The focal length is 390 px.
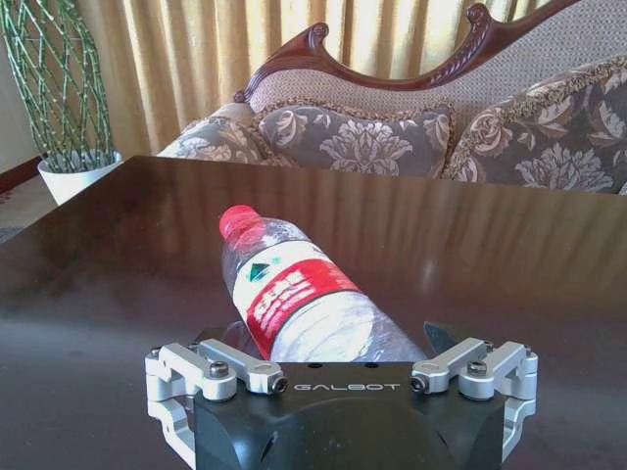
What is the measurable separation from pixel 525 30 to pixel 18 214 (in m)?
2.44

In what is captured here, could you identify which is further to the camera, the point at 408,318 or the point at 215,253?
the point at 215,253

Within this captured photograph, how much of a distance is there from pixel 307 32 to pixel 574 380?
151.2 cm

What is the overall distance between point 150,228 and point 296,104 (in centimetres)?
110.0

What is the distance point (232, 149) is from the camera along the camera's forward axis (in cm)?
122.5

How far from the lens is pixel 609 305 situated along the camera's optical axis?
11.26 inches

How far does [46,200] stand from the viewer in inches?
82.82

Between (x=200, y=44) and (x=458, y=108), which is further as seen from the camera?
(x=200, y=44)

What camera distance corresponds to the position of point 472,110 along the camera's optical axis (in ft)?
4.64

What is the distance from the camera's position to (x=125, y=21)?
6.497 ft

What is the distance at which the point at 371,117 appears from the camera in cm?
137.5

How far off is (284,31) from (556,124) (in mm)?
1369

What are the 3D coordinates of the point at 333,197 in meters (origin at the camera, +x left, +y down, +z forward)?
(-0.020, -0.047, 0.426)

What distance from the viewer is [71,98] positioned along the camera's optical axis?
158.2cm

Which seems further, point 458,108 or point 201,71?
point 201,71

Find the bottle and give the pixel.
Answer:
[305,305]

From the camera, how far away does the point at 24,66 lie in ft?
4.65

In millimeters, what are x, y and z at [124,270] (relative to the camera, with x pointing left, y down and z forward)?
(151, 25, 305)
